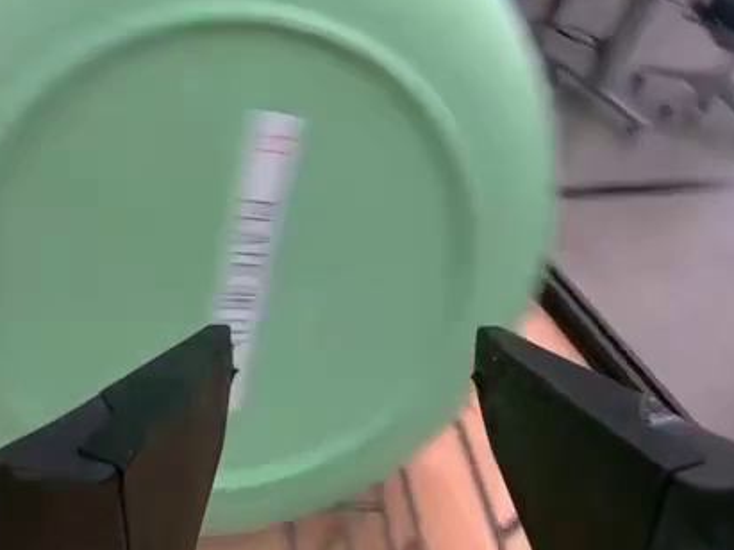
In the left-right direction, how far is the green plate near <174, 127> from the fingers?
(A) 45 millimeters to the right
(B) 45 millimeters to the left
B

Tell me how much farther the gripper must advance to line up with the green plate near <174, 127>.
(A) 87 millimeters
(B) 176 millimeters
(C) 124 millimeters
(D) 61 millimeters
D

